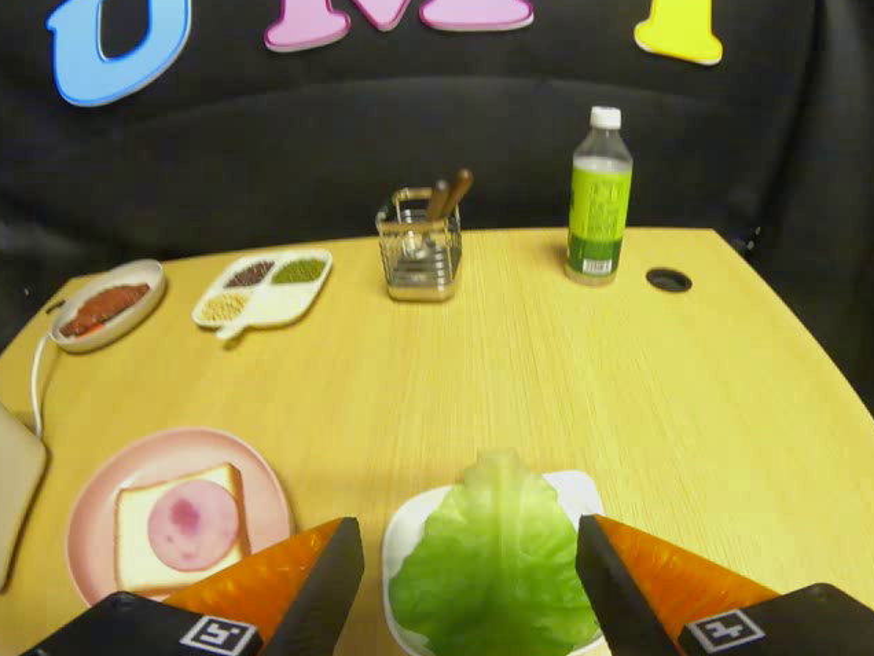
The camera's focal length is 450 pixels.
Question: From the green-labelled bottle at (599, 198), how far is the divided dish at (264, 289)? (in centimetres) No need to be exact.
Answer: 40 centimetres

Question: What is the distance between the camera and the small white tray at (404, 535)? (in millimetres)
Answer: 259 millimetres

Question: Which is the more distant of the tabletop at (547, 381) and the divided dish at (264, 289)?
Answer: the divided dish

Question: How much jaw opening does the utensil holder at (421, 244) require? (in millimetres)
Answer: 84 millimetres

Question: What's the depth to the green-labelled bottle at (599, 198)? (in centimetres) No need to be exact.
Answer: 41 centimetres

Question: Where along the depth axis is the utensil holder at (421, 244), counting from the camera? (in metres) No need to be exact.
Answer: 0.44 metres

